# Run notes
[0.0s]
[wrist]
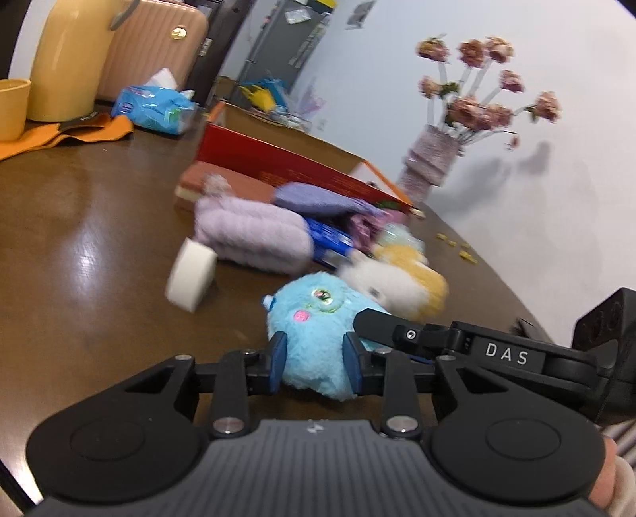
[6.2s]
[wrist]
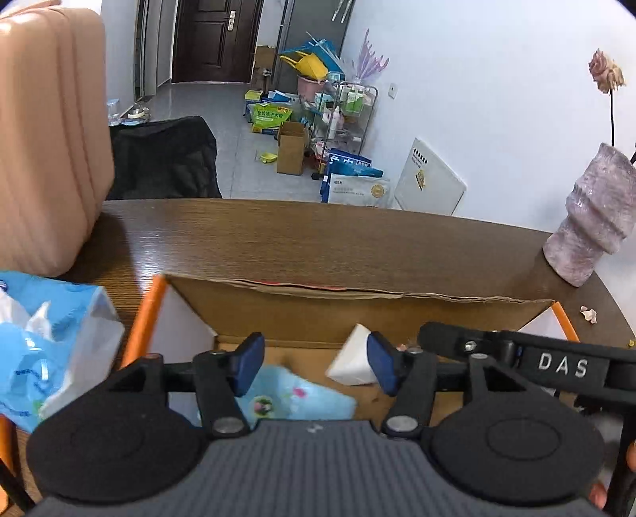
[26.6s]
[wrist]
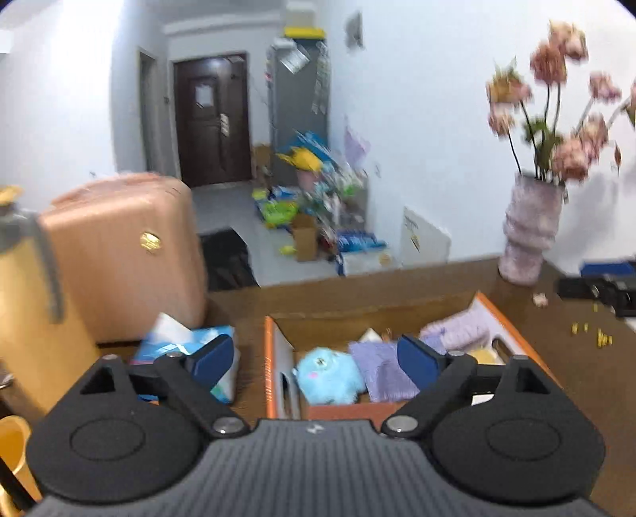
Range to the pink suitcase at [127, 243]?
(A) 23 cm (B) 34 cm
B
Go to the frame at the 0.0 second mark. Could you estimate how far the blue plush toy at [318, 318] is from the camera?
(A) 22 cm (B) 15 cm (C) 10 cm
B
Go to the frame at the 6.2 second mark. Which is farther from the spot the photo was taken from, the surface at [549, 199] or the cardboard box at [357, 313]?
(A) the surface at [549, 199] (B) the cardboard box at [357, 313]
A
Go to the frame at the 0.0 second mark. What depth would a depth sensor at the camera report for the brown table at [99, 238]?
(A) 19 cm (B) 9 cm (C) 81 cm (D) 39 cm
A
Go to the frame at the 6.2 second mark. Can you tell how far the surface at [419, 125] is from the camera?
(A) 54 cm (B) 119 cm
B
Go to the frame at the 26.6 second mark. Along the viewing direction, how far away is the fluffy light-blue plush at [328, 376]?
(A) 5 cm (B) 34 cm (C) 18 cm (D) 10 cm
B
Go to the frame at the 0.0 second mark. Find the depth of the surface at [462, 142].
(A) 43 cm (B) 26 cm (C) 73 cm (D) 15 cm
C
